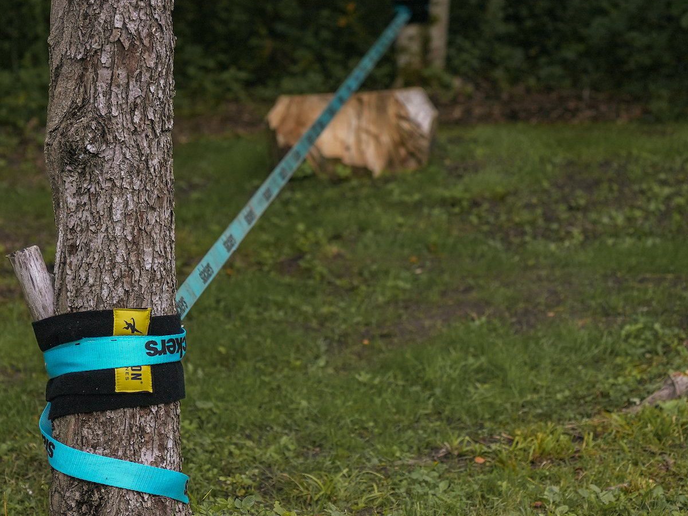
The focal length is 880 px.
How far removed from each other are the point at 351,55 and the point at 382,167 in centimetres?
475

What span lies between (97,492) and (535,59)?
35.3 ft

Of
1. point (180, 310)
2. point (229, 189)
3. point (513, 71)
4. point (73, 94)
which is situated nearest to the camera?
point (73, 94)

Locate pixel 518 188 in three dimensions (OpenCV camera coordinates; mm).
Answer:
(1384, -555, 7099)

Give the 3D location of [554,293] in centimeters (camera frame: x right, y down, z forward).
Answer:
(122, 20, 523)

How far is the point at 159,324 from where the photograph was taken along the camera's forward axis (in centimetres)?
243

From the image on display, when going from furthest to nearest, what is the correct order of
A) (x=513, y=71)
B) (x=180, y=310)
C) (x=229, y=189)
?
(x=513, y=71) > (x=229, y=189) > (x=180, y=310)

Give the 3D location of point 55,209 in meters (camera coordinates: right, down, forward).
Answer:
(-0.84, -0.14, 2.53)

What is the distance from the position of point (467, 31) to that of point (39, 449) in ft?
32.1

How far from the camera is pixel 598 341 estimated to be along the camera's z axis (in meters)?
4.50

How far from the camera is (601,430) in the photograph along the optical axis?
375cm

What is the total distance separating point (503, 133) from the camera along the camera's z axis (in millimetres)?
8443

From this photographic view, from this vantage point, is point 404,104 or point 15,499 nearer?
point 15,499

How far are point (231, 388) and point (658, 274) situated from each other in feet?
8.79

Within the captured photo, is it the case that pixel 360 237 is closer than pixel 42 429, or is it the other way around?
pixel 42 429

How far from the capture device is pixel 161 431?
2.46 meters

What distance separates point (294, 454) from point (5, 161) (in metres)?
5.73

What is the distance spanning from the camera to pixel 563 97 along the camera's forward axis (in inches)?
410

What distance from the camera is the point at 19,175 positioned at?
7.90 meters

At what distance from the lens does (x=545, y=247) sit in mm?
6023

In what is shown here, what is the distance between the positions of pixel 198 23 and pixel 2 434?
10.3m

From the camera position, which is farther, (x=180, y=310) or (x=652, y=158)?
(x=652, y=158)

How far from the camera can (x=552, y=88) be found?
10.9 metres
